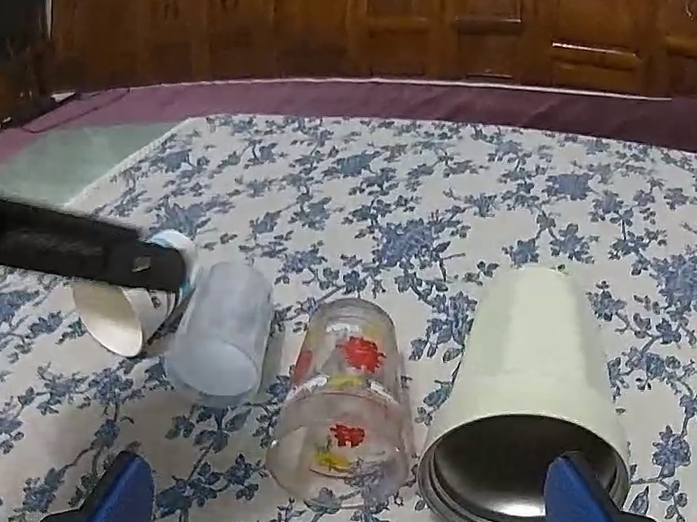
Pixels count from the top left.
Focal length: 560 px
For a two-finger grasp, how wide is the frosted plastic cup at column 219, row 346?
Options: 5.6 cm | 11.9 cm
-> 5.6 cm
Nearer to camera: the purple cushion at column 679, row 122, or the frosted plastic cup at column 219, row 346?
Options: the frosted plastic cup | the purple cushion
-> the frosted plastic cup
Length of the straight line joining the frosted plastic cup at column 219, row 346 and the purple cushion at column 679, row 122?
Options: 186.5 cm | 56.3 cm | 102.5 cm | 31.0 cm
-> 102.5 cm
